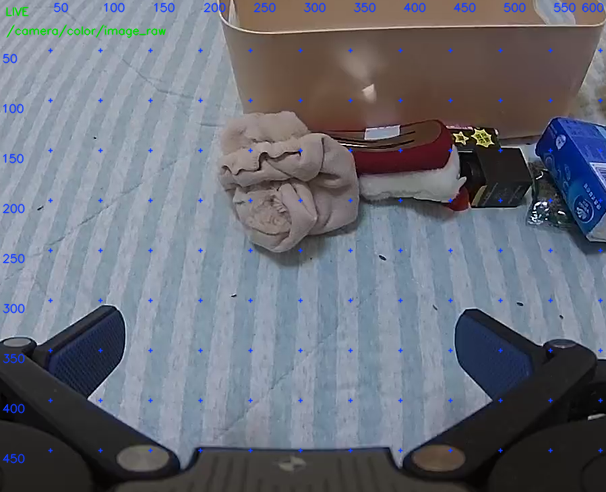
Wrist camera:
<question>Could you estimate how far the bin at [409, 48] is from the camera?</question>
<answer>11.0 inches</answer>
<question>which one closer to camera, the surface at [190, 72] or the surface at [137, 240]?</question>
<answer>The surface at [137, 240]</answer>
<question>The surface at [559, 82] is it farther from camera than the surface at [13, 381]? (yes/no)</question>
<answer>Yes</answer>
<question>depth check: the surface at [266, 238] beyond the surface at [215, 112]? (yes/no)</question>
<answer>No</answer>
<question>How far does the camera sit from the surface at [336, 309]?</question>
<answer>11.7 inches</answer>
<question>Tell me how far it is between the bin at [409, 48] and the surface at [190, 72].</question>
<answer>9.1 inches</answer>
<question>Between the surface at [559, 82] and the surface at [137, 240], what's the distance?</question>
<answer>12.1 inches</answer>
